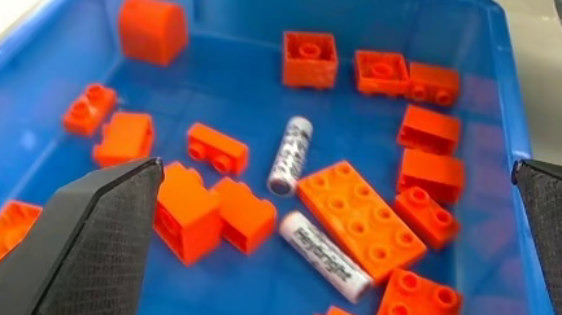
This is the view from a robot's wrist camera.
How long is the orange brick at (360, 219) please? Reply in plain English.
The overall length of the orange brick at (360, 219) works out to 5.9cm.

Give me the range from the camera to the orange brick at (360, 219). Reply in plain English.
The distance from the camera to the orange brick at (360, 219) is 22.8cm.

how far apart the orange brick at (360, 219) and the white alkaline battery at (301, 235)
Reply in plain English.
The estimated distance from the white alkaline battery at (301, 235) to the orange brick at (360, 219) is 2.7cm.

